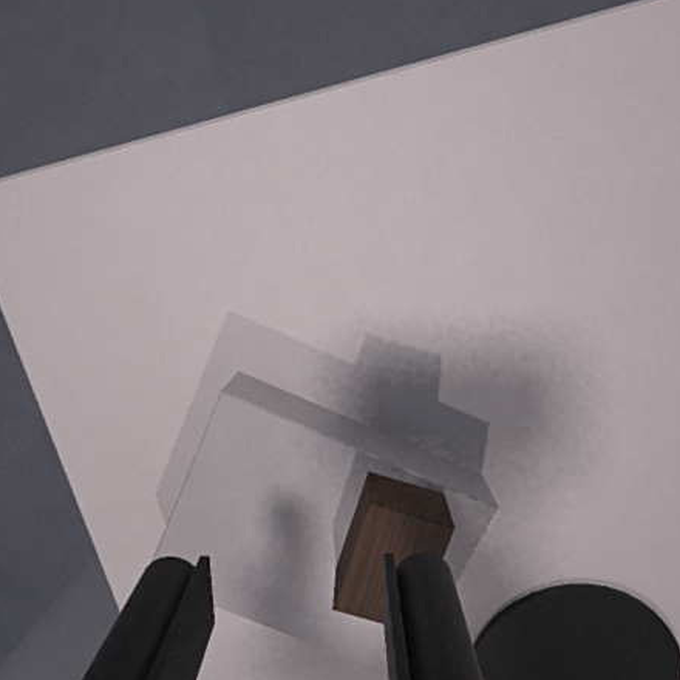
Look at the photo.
For the block at (x=387, y=529) and the box at (x=300, y=510), which is farther from the camera? Answer in a sentence. -> That would be the box.
For the coaster at (x=578, y=676) and the point at (x=356, y=19), which is farther from the camera? Answer in a sentence. -> The point at (x=356, y=19) is further.
Of the two, the point at (x=257, y=501) and the point at (x=34, y=444), which is closest to the camera? Answer in a sentence. -> The closer one is the point at (x=257, y=501).
Depth of the point at (x=101, y=22) minus depth of the point at (x=390, y=465)? Tell me briefly. -> About 846 millimeters.
Find the distance between the point at (x=288, y=648) and the camera. Answer in a sentence. -> It's 244 millimeters away.
Compute the depth of the point at (x=234, y=538) in camera coordinates. Tell me briefly. -> About 201 millimeters from the camera.
